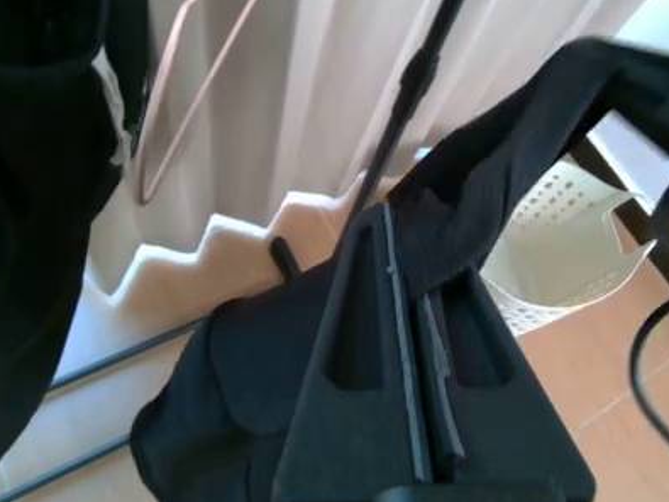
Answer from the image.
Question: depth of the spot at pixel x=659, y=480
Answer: 1.29 meters

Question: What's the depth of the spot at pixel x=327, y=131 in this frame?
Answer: 1.16 meters

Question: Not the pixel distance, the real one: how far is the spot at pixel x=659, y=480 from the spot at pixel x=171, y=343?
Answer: 1.19 meters

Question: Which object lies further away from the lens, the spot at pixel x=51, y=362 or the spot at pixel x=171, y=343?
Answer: the spot at pixel x=171, y=343

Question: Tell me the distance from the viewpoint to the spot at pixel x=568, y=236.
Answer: 1.31 meters

